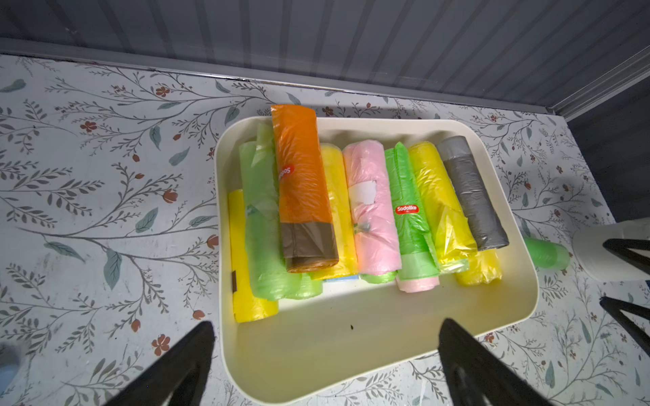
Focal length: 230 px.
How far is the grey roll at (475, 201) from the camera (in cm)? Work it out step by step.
Real span ≈ 14.2 cm
Edge pixels: (449, 137), (494, 248)
Apparent span = √((494 - 449)² + (248 - 137)²) = 120 px
Depth = focal length · real span / apparent span = 230 · 14.2 / 120 = 27.2 cm
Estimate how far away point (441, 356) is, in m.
0.093
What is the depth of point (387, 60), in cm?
40.3
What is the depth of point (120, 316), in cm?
22.9
